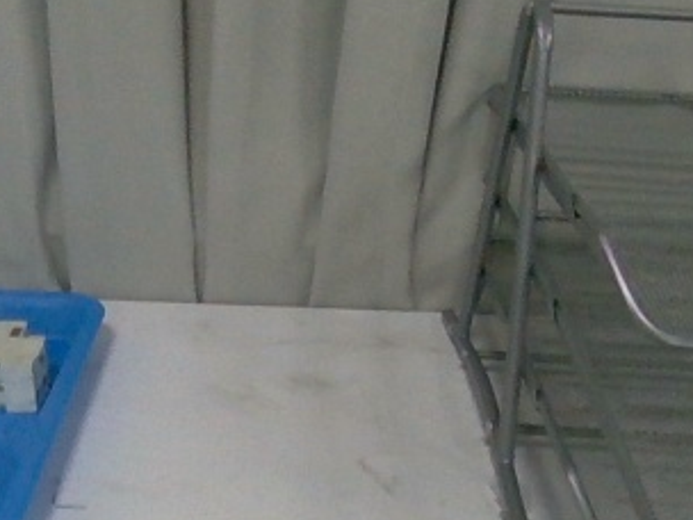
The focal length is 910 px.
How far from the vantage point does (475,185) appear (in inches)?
27.67

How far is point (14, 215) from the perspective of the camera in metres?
0.685

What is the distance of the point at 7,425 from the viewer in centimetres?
56.1

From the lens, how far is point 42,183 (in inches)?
26.79

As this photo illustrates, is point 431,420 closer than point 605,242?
No

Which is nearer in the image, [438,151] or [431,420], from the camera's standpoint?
[431,420]

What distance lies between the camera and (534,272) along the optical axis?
53.2 cm

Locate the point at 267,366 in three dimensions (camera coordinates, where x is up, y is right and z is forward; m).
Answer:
(-0.077, -0.057, 0.659)

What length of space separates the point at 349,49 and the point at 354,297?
19.9cm

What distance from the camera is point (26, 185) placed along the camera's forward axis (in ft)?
2.209

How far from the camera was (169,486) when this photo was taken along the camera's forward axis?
52.0cm

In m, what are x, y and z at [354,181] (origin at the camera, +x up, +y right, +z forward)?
(0.056, 0.005, 0.687)

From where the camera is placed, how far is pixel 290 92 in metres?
0.659

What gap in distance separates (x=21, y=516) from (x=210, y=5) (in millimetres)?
361

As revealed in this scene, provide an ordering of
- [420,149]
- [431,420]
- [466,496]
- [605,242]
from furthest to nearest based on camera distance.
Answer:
[420,149] > [431,420] > [466,496] > [605,242]

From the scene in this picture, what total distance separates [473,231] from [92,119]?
297 mm

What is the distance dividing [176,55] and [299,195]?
5.29 inches
